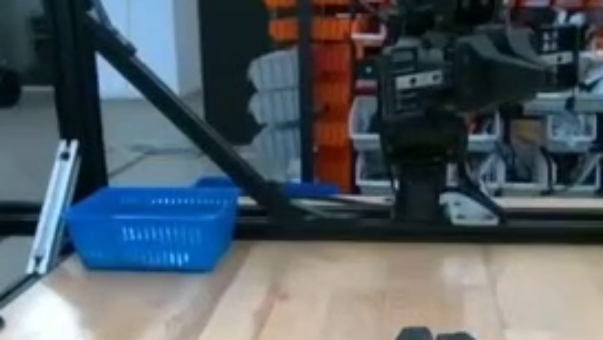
farther from camera: pixel 279,73 than pixel 257,199? (Y/N)
Y
Estimate depth: pixel 290,14.
about 261.5 cm
How far away does pixel 259,330 sit from the point where this was shot?
about 55.6 cm
Distance from camera to pixel 244,268: does it exceed 200 cm? (Y/N)
N
